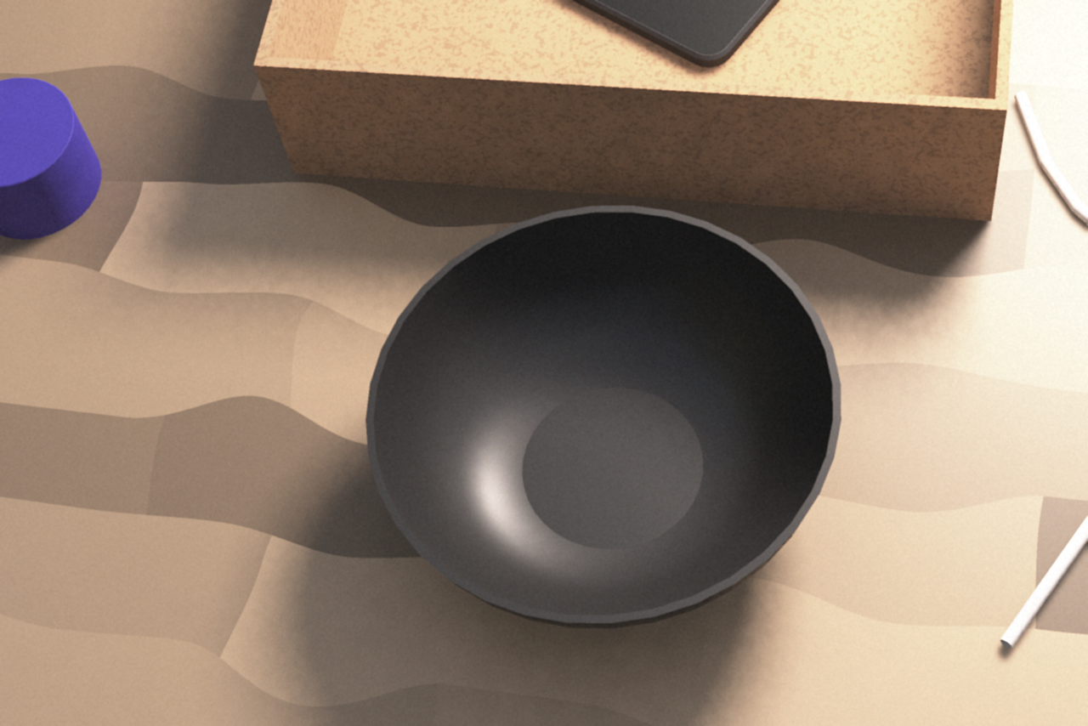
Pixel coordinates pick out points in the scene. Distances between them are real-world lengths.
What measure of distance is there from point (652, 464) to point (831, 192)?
0.141 m

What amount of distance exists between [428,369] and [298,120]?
134 mm

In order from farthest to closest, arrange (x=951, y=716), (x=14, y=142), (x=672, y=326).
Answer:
(x=14, y=142), (x=672, y=326), (x=951, y=716)

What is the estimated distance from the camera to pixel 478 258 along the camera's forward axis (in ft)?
2.566

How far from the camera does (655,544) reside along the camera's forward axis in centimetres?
76.4

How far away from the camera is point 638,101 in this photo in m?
0.794

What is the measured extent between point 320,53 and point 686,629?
31.3 cm

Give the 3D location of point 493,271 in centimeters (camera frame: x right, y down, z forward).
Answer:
(-2.0, -3.6, 79.0)

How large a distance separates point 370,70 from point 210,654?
240 millimetres

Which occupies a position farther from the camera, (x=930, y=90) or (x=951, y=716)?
(x=930, y=90)

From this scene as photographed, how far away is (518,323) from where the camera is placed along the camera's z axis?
80.1 cm

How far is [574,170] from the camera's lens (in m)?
0.842

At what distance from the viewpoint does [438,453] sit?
30.57 inches

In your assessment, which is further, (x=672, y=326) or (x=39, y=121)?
(x=39, y=121)

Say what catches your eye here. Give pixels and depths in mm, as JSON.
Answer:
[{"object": "bowl", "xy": [603, 416], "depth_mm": 795}]

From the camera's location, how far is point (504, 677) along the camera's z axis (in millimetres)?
748

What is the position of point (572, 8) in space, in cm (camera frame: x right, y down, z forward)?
(1.3, -16.0, 90.4)

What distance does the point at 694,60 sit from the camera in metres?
0.876
